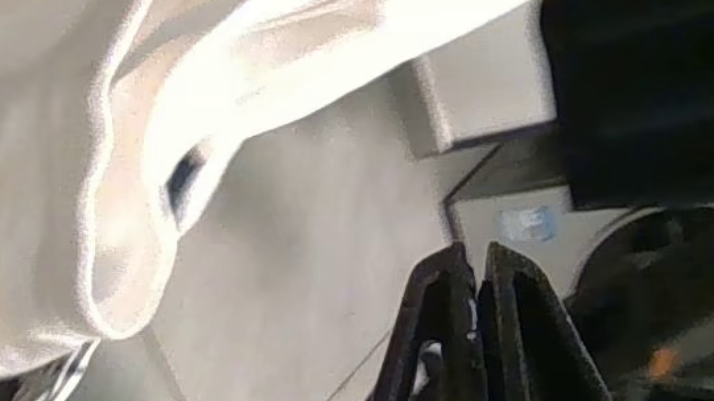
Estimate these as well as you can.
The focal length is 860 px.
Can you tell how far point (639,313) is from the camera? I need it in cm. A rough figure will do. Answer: Approx. 51cm.
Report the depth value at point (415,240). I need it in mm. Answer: Approx. 1621mm.
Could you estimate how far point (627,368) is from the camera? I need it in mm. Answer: Approx. 512mm.
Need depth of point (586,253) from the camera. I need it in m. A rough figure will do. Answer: Approx. 1.48m.
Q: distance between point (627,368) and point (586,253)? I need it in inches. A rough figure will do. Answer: Approx. 39in.
